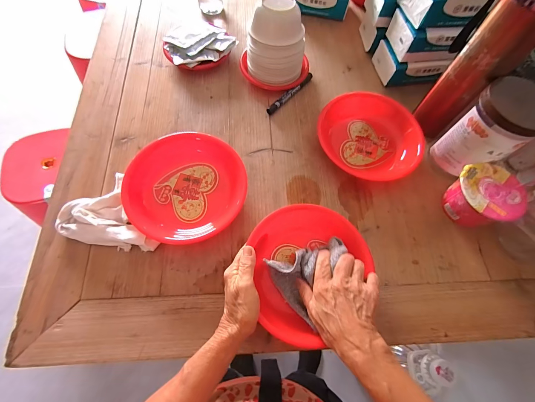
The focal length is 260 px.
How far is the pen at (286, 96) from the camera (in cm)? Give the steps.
Opposite edges: (267, 113), (312, 75)
True span parallel to the image plane ≈ 12.1 cm
Span in the image = √((312 - 267)² + (113 - 75)²) = 59 px
Depth = focal length · true span / span in the image = 260 · 12.1 / 59 = 53.3 cm
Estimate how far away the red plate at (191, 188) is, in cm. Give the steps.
Opposite edges: (120, 191), (247, 191)
True span parallel to the image plane ≈ 21.1 cm
Span in the image = 247 - 120 = 127 px
Depth = focal length · true span / span in the image = 260 · 21.1 / 127 = 43.2 cm
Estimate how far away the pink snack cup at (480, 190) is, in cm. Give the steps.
Opposite edges: (443, 194), (529, 194)
True span parallel to the image plane ≈ 14.1 cm
Span in the image = 529 - 443 = 86 px
Depth = focal length · true span / span in the image = 260 · 14.1 / 86 = 42.6 cm
